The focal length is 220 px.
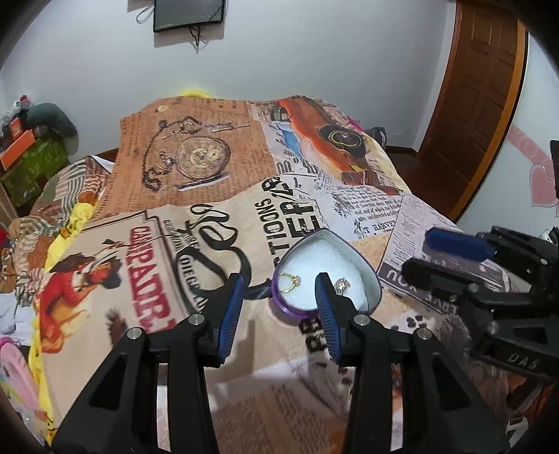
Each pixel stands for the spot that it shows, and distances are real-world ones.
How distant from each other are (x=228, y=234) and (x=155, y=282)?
11.3cm

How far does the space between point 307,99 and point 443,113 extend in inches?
64.94

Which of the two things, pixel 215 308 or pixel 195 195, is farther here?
pixel 195 195

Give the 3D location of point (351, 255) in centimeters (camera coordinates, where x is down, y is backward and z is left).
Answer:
(3.0, -20.9, -7.3)

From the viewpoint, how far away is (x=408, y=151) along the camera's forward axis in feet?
6.109

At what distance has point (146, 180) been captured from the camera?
394mm

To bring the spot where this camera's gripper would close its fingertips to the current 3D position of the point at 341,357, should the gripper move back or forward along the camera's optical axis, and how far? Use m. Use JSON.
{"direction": "back", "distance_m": 0.065}

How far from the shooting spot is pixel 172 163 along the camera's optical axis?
1.388ft

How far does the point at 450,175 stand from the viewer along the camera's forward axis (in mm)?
1467

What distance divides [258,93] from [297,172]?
1087 mm

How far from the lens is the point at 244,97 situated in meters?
1.188

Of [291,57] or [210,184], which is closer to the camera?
[210,184]

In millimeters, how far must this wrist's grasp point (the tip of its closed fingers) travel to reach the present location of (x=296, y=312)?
44

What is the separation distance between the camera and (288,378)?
0.443 ft

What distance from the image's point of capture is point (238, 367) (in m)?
0.148

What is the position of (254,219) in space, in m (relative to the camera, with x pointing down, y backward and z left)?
(-0.008, -0.263, 0.031)

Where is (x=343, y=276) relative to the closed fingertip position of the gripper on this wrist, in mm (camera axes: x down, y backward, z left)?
(13, -64, -61)

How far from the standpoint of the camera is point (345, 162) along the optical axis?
1.880 ft

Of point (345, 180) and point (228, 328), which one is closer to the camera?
point (228, 328)

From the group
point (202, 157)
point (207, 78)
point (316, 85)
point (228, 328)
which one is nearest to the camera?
point (228, 328)

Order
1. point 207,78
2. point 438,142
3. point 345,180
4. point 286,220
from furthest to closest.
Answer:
1. point 438,142
2. point 207,78
3. point 345,180
4. point 286,220

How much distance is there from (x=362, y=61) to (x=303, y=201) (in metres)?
1.527

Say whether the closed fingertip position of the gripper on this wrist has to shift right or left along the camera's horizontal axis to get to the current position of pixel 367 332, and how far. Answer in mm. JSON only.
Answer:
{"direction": "right", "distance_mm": 33}

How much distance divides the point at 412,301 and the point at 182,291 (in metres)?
0.249

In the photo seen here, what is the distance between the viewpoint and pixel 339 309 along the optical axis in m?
0.088

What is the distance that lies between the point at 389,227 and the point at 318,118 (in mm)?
513

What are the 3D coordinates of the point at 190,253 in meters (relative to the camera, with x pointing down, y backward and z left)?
(0.032, -0.230, 0.103)
